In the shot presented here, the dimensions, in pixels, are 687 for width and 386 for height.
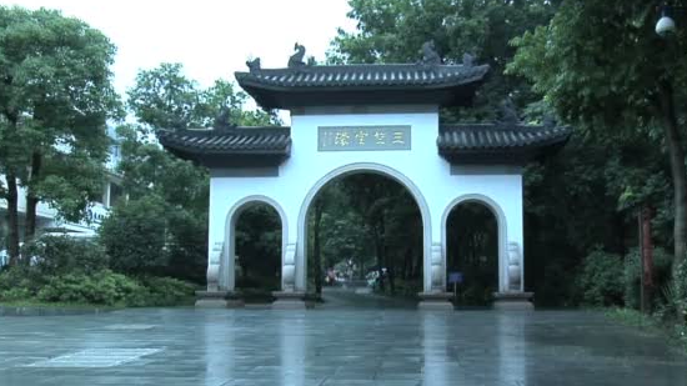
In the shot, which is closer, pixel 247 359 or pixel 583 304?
pixel 247 359

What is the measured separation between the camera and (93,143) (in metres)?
19.9

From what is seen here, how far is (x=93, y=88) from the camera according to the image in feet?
63.0

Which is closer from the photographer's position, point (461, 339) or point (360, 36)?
point (461, 339)

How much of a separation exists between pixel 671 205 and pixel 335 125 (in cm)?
878

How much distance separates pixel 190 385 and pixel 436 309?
1262cm

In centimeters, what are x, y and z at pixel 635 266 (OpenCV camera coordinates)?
(620, 157, 1555)

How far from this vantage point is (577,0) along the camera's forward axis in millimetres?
9652

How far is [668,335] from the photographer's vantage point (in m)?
10.4

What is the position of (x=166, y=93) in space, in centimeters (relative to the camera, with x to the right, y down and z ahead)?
(-648, -366, 2692)

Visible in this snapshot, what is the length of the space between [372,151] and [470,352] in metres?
11.7

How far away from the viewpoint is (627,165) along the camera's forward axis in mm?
19198

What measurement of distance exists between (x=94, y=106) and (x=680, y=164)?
572 inches

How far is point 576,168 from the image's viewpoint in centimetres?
2071

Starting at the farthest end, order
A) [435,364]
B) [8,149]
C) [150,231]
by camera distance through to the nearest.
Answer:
[150,231] > [8,149] > [435,364]

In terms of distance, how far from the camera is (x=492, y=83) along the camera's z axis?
2329cm

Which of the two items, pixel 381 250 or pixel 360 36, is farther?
pixel 381 250

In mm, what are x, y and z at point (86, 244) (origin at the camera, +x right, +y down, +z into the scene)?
(-6812, 1359, 19453)

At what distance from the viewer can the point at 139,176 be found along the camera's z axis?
26.3 m

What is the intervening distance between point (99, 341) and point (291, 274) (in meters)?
9.49

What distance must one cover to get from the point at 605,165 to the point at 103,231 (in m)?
14.8

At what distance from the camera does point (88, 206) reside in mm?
20338

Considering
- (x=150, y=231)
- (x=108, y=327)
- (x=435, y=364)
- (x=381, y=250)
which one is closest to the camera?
(x=435, y=364)
